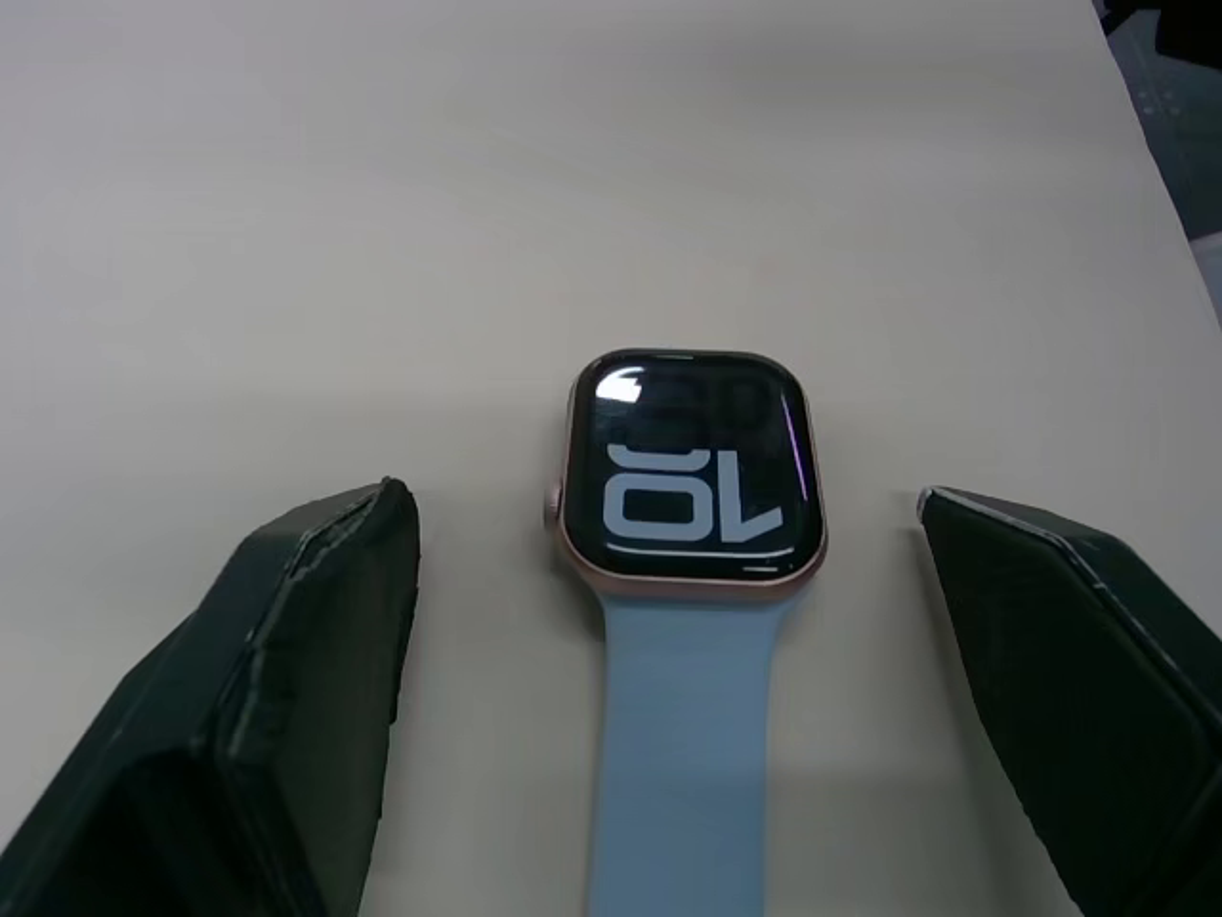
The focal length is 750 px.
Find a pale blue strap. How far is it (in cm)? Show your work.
Position in the image: (684, 707)
Endpoints: (602, 754), (764, 761)
Size in pixels = √((764 - 602)² + (761 - 754)²) = 162 px
Physical size ≈ 2.0 cm
Distance = focal length × physical size / size in pixels = 750 × 2.0 / 162 = 9.3 cm
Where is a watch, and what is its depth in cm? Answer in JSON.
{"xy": [684, 507], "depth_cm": 9.9}
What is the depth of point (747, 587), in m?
0.095
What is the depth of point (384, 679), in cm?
8.2
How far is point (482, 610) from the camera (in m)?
0.105
